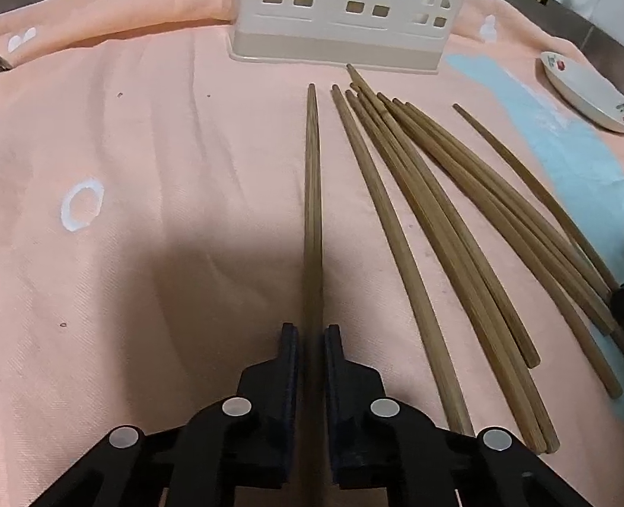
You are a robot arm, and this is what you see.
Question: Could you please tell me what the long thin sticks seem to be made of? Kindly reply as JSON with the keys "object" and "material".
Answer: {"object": "long thin sticks", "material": "wood or bamboo"}

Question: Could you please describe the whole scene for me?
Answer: A black two-fingered gripper reaches in from the bottom of the view, with its fingers on either side of a brown chopstick. More chopsticks lie loosely to the right on a peach-pink cloth with a light blue area. A pale container with square holes stands at the back, and part of a small white dish shows at the upper right.

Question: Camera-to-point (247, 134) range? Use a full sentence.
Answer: The z-distance from the camera to point (247, 134) is 18.9 cm.

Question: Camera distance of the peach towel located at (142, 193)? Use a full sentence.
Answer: The peach towel located at (142, 193) sits 15.1 cm from the camera.

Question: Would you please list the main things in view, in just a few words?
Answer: Chopsticks, cloth, pale basket-like container, small dish, black gripper

